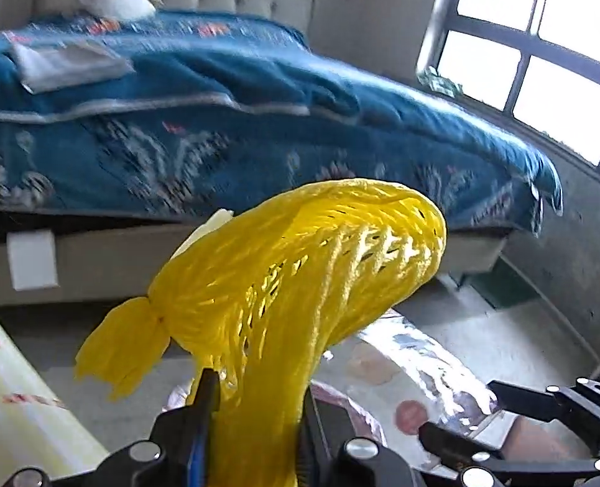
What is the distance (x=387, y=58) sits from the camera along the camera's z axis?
7.828 feet

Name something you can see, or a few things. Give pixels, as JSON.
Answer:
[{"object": "yellow net", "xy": [288, 316]}]

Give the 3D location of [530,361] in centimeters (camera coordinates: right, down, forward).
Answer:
(80.2, 36.8, 109.4)

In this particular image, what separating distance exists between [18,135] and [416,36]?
94.82 inches

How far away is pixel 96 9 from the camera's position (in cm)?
147.0

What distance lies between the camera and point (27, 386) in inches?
7.85

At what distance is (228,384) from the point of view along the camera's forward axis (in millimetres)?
102

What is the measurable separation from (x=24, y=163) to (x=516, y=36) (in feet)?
7.43

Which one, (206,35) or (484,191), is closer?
(484,191)

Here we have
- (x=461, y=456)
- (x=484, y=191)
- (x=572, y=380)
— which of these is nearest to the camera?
(x=461, y=456)

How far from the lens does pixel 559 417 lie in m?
0.17

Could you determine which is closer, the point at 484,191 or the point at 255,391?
the point at 255,391

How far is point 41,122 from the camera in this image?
39.6 cm

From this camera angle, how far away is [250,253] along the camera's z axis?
4.68 inches

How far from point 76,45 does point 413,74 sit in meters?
2.19

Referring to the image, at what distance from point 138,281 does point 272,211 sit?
1.970 ft

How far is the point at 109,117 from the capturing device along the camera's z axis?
44.7 cm

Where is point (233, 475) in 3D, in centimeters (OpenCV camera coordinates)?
(-1.6, 6.0, 8.6)
